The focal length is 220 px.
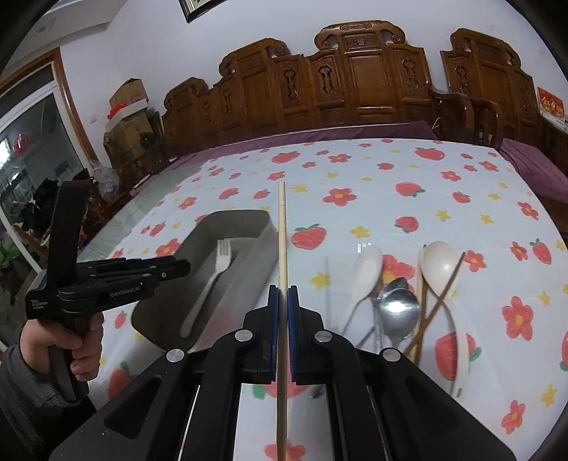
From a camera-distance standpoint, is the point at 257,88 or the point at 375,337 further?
the point at 257,88

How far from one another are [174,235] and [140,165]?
1.613 m

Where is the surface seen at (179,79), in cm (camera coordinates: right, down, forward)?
(-86.6, -134.3, 131.5)

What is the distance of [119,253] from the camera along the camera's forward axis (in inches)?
17.99

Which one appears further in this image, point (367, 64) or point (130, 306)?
point (367, 64)

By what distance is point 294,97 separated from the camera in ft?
3.646

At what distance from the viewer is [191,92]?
1344 millimetres

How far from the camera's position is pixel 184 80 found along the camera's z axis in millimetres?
1318

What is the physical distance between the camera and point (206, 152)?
4.733 feet

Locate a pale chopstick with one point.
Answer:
(282, 255)

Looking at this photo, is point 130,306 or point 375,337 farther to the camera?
point 130,306

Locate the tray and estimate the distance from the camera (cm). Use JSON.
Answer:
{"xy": [262, 248], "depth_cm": 25.1}

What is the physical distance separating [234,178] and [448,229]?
0.500 metres

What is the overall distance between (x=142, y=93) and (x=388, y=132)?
219.4 centimetres

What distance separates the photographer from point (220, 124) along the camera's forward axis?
1.409 meters

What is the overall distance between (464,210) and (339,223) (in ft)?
0.691

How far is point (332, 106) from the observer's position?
105.0 cm

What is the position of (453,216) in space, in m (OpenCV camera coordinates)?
(0.255, -0.034, 0.252)

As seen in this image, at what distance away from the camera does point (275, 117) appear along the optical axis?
1224mm
